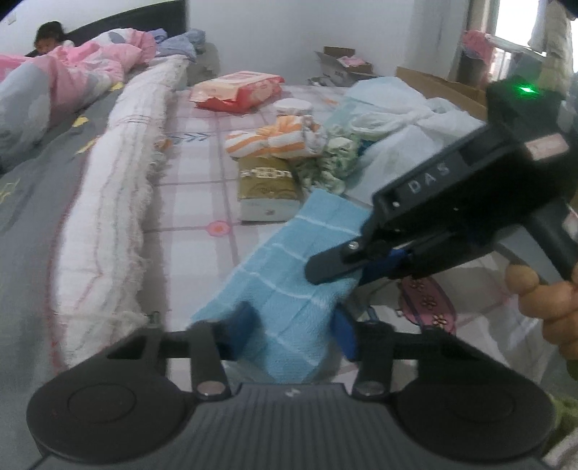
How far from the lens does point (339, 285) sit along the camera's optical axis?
145 mm

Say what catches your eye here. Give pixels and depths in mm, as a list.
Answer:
- light-blue checked towel [289, 289]: 148 mm
- green-patterned cloth [336, 159]: 246 mm
- gold tissue pack [269, 192]: 223 mm
- bed [202, 203]: 248 mm
- orange-striped rolled cloth [275, 139]: 248 mm
- long fringed white blanket roll [119, 203]: 175 mm

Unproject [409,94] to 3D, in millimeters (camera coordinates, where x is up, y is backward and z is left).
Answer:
(172, -252, -134)

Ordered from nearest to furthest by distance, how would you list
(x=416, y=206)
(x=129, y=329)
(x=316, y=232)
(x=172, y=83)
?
1. (x=416, y=206)
2. (x=129, y=329)
3. (x=316, y=232)
4. (x=172, y=83)

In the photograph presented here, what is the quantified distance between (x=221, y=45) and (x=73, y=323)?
1.982 metres

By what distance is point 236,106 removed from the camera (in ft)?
1.381

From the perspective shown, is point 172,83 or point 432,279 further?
point 172,83

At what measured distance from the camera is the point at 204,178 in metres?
0.278

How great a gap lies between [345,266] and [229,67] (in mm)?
1978

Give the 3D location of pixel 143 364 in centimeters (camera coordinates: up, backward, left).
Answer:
(-3.4, -6.3, 4.2)

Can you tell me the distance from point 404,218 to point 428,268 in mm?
66

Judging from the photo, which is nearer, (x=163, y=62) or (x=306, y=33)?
(x=163, y=62)

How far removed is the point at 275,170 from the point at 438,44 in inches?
72.43

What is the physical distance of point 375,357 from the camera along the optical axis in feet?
0.246

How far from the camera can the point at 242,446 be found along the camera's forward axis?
1.62 inches

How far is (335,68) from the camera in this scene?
158.0cm

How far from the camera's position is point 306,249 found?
16.2 centimetres

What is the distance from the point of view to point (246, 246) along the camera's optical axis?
21.5 cm
